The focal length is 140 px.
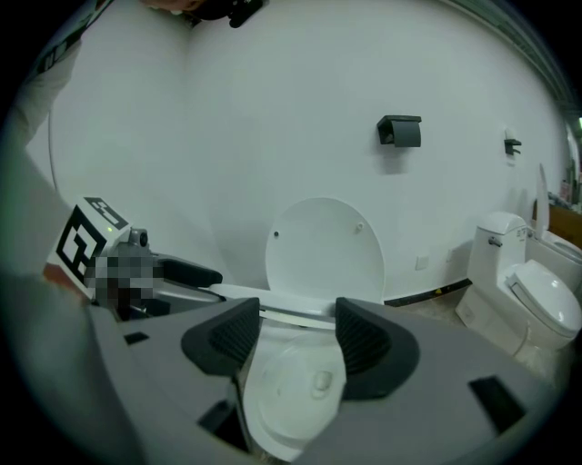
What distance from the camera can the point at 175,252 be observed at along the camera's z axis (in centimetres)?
54.8

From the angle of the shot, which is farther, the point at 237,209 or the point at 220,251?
the point at 220,251

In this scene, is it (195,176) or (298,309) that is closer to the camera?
(298,309)

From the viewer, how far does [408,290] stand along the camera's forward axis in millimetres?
701

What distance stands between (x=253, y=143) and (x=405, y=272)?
3.585ft

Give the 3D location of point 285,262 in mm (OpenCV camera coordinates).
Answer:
(-35, 105, 437)

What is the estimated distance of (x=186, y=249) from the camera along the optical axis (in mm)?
620

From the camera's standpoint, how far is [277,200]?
0.67 metres

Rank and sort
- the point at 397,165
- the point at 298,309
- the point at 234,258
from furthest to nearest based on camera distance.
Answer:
the point at 234,258, the point at 397,165, the point at 298,309

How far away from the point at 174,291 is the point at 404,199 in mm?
810

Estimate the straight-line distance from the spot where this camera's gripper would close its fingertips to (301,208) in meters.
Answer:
0.31

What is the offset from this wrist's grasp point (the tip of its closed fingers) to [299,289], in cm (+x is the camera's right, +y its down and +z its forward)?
(1.9, 14.2, 32.8)

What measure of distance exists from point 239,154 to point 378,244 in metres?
0.72

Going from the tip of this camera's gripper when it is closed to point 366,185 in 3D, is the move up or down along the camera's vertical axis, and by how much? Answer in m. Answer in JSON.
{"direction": "up", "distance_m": 0.260}

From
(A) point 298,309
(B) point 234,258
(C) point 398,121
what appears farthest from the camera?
(B) point 234,258

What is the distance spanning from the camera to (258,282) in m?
0.88

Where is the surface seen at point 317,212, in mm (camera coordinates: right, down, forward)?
(61, -50, 380)

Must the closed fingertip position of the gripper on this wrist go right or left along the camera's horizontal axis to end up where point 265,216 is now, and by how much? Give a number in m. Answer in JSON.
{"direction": "left", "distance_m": 0.157}

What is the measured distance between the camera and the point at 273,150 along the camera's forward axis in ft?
1.94

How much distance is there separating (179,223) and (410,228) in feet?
3.92

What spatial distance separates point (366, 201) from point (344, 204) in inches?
13.04

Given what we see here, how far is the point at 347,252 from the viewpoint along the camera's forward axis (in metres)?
0.37

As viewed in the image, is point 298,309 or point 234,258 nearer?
point 298,309

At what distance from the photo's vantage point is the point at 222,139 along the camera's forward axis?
60.6 cm

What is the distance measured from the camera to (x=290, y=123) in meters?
0.54

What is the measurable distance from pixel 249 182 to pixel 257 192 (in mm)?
72

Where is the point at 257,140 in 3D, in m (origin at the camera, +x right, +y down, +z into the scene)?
(-0.186, -0.441, 0.586)
